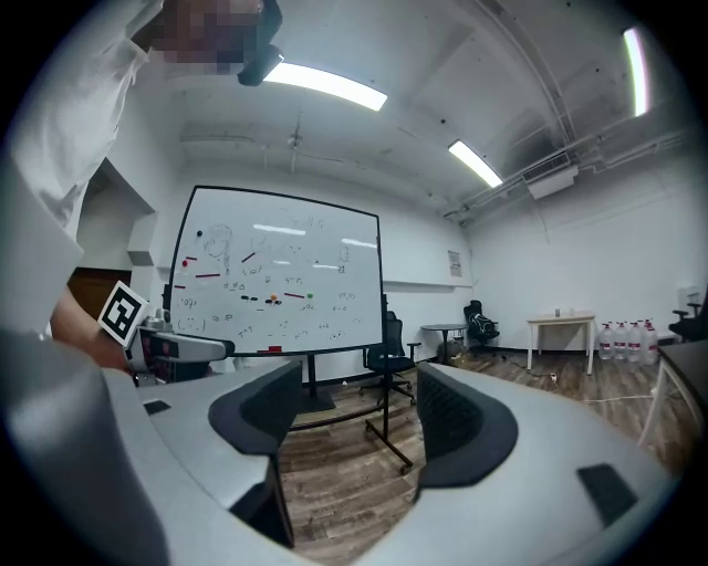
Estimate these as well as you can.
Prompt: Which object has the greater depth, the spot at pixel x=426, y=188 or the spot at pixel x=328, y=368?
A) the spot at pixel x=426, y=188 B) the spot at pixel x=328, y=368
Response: A) the spot at pixel x=426, y=188

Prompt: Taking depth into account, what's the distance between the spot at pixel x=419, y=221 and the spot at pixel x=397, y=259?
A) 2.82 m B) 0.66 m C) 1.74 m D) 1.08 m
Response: D) 1.08 m

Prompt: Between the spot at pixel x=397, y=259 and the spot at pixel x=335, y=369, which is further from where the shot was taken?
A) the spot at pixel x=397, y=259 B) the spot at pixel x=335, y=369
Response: A) the spot at pixel x=397, y=259

